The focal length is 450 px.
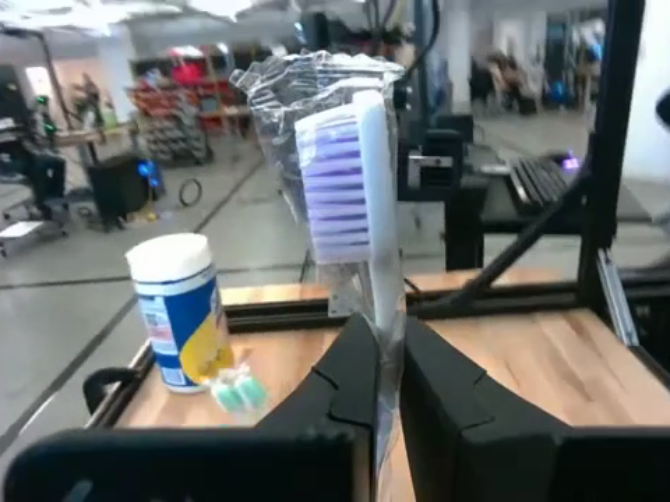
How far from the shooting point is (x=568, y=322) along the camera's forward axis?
811mm

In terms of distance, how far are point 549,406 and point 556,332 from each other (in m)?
0.205

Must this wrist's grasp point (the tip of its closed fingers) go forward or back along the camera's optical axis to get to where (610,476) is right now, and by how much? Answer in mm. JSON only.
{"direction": "back", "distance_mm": 74}

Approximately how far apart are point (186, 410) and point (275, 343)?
0.710 feet

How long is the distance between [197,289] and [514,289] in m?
0.596

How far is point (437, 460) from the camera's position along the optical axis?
0.068 meters

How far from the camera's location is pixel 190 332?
0.656m

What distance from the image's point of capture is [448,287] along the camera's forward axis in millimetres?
931

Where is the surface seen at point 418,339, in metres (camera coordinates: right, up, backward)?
(0.017, -0.018, -0.090)

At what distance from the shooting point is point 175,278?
625 mm

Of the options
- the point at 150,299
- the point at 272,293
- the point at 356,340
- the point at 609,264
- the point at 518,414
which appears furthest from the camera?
the point at 272,293

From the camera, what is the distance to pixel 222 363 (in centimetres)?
71.5

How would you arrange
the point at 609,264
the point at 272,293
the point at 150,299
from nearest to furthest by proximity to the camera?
1. the point at 150,299
2. the point at 609,264
3. the point at 272,293

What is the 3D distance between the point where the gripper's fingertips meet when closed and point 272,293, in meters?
0.968

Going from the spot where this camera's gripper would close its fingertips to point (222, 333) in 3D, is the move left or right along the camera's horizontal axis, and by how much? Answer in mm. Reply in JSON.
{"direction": "left", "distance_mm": 189}

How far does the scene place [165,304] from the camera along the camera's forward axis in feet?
2.065

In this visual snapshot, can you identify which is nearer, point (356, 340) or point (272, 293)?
point (356, 340)

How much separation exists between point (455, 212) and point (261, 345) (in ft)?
2.214

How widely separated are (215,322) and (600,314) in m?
0.681

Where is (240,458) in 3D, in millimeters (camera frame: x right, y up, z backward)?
(-7, -16, -35)

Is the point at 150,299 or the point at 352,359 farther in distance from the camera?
the point at 150,299

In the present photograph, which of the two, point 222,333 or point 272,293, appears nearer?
point 222,333

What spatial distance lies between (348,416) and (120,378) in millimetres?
790

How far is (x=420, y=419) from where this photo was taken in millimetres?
77

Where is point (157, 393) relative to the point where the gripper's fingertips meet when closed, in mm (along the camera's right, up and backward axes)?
(-299, -211, -619)

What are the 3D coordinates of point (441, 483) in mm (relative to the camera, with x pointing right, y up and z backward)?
(16, -35, -66)

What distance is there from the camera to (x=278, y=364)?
791 millimetres
